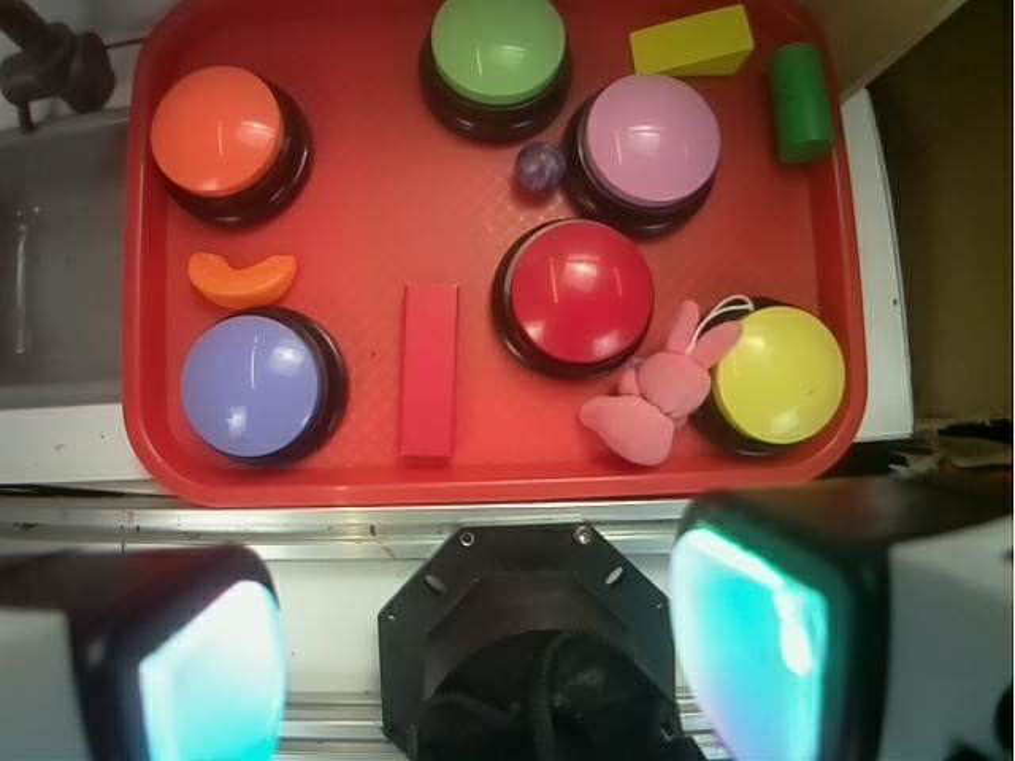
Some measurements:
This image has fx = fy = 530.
(1) Planning a pinch grasp on the small purple ball at (538, 165): how wide is it? (in inches) No need to be exact.
Solution: ~1 inch
(2) Would a 4 inches slot accommodate the pink button at (654, 143) widthwise? True or false?
Solution: true
(3) I want to know how far the pink stuffed rabbit at (660, 398) is from the camera. (in inches) No need to be exact.
Solution: ~10 inches
(4) distance from the yellow block at (692, 43) to the orange button at (219, 132)? (in inches) No need to be exact.
Solution: ~10 inches
(5) How far away does the orange slice at (243, 276) sit from the point where this was shot? (in inches) No need to be exact.
Solution: ~11 inches
(6) How wide is the long red block at (430, 371), so I know how far to open the claw? (in inches) No need to be exact.
Solution: ~1 inch
(7) How long is the long red block at (430, 371) at its longest point? (in inches) No need to be exact.
Solution: ~4 inches
